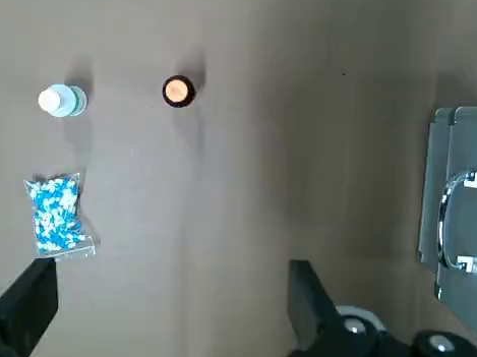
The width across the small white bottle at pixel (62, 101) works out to 1.8 in.
